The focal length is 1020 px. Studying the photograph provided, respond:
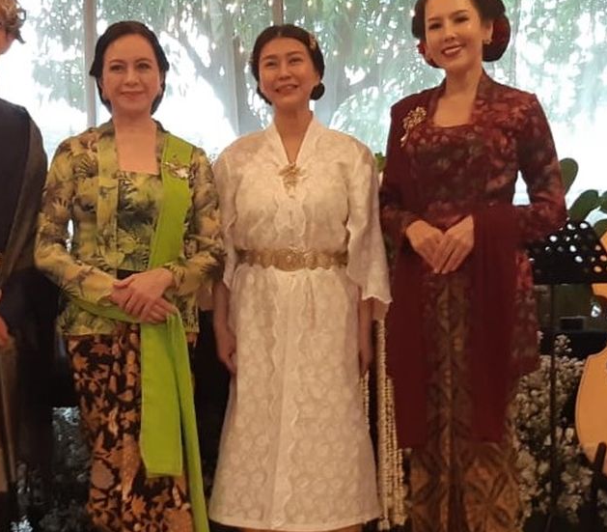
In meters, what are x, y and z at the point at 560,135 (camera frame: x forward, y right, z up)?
(4.48, 1.12, 0.57)

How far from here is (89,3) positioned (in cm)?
451

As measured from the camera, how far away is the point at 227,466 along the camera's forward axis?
8.24 ft

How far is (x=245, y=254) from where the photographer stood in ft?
8.30

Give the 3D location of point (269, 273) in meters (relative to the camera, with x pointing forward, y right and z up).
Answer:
(2.49, -0.08, -0.02)

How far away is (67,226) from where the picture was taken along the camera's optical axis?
2426 mm

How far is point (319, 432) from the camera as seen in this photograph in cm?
246

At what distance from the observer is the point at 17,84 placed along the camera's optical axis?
457cm

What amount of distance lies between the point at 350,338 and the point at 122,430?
0.59 metres

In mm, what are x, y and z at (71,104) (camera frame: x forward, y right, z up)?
(4554, -1033, 718)

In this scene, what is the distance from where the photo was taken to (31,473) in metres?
3.20

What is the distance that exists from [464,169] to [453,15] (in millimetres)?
363

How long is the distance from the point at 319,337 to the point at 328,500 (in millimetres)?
391

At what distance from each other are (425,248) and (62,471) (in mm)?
1615

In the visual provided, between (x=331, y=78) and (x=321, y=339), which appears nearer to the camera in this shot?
(x=321, y=339)

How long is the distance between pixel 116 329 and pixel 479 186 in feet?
2.98

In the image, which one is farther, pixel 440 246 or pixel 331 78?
pixel 331 78

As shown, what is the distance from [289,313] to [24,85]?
2589 millimetres

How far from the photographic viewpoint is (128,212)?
2362mm

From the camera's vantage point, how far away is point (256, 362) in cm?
249
